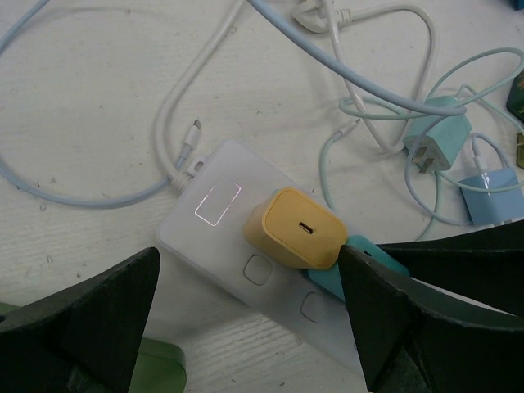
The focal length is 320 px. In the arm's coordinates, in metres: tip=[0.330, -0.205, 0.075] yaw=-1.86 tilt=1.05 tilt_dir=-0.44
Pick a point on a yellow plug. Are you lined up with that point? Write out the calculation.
Yellow plug: pixel (290, 227)
Going straight down, the gripper lands at: (235, 253)
Offset right in the image ~ 0.018 m
Offset up in the image ~ 0.012 m
Image right, in the arm's axes = (cos(yaw), sin(yaw)) = (cos(-1.86), sin(-1.86)) = (-0.285, -0.958)
Image up, in the arm's axes = (-sin(yaw), cos(yaw)) = (0.958, -0.285)
Move = offset right * image right + offset up * image up = 0.018 * (-0.285, -0.958) + 0.012 * (0.958, -0.285) = (0.006, -0.021) m
Goal = tip + move = (0.330, -0.205) + (0.006, -0.021) = (0.336, -0.226) m
Distance to move = sqrt(0.006**2 + (-0.021)**2) = 0.022 m
Lined up (within 0.02 m)? 0.022 >= 0.02, so no
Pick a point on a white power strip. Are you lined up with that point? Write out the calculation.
White power strip: pixel (201, 229)
Going straight down, the gripper lands at: (235, 253)
Offset right in the image ~ -0.020 m
Offset up in the image ~ 0.013 m
Image right, in the arm's axes = (cos(yaw), sin(yaw)) = (cos(-1.86), sin(-1.86)) = (-0.285, -0.958)
Image up, in the arm's axes = (-sin(yaw), cos(yaw)) = (0.958, -0.285)
Move = offset right * image right + offset up * image up = -0.020 * (-0.285, -0.958) + 0.013 * (0.958, -0.285) = (0.018, 0.015) m
Goal = tip + move = (0.330, -0.205) + (0.018, 0.015) = (0.348, -0.190) m
Distance to move = sqrt(0.018**2 + 0.015**2) = 0.023 m
Lined up (within 0.02 m)? 0.023 >= 0.02, so no
